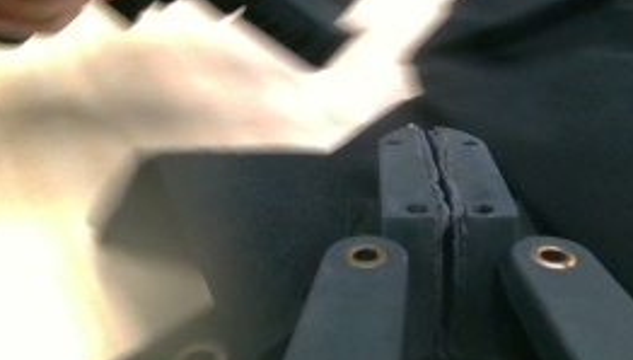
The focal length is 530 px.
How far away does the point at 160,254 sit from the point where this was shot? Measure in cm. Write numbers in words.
twenty-two centimetres
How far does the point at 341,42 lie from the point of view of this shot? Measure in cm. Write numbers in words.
nineteen centimetres
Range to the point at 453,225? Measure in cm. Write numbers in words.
eight centimetres
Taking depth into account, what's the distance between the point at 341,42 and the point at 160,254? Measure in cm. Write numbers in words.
eleven centimetres
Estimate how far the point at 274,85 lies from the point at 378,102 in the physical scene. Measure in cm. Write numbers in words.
five centimetres
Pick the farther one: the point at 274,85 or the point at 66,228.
the point at 274,85
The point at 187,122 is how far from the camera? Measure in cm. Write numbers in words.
twenty-six centimetres
